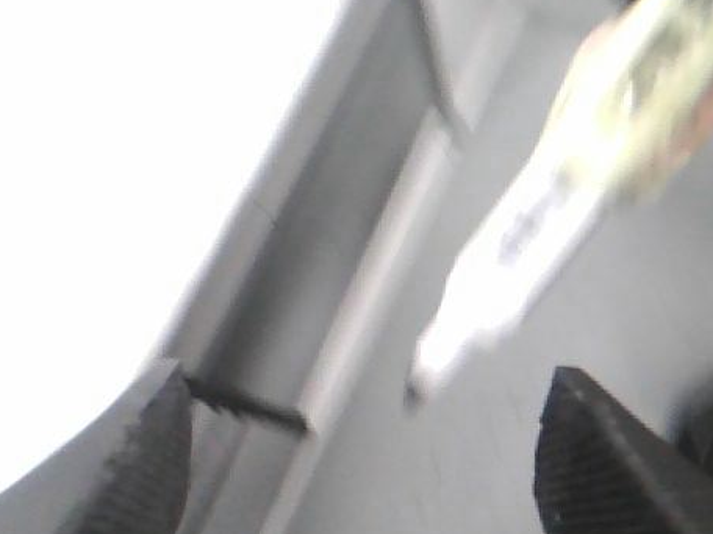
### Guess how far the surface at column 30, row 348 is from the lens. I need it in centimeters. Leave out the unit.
27.1

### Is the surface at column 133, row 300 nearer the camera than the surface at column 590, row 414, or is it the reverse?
surface at column 590, row 414

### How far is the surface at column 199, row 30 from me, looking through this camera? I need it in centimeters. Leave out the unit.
29.4

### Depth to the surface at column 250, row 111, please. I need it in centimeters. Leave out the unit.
29.9

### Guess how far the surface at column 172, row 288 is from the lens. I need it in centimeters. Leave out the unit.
28.8

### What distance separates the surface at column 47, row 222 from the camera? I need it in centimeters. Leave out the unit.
27.2

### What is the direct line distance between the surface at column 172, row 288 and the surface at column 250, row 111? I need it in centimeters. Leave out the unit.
7.4

